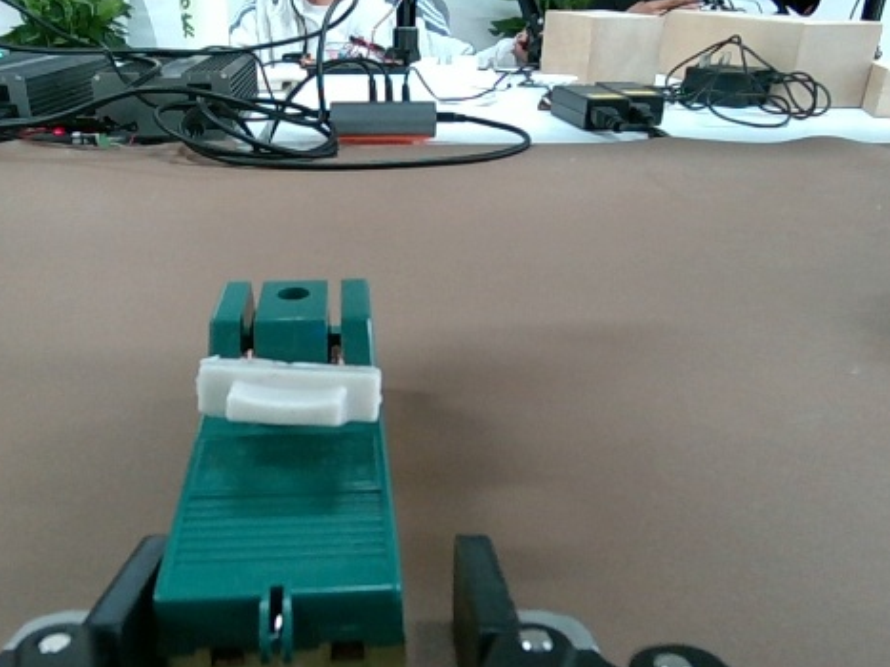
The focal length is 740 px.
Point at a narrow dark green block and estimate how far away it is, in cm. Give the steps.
Location: (284, 519)
Endpoints: (178, 502), (391, 491)
Size in the image = √((391 − 178)² + (502 − 491)²) = 213 px
Real size ≈ 4.2 cm
Depth = focal length × real size / size in the image = 740 × 4.2 / 213 = 14.6 cm
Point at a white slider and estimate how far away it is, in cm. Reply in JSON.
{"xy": [288, 393], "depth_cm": 15.0}
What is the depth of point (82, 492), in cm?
19.8
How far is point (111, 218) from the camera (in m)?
0.432
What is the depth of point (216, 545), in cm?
13.5
